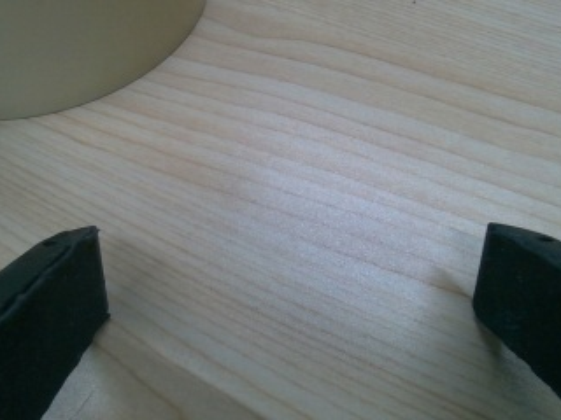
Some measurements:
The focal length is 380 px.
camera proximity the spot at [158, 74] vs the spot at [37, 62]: spot at [37, 62]
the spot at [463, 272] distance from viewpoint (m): 0.103
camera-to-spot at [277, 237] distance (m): 0.105
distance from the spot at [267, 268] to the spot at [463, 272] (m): 0.052
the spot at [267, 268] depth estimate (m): 0.101
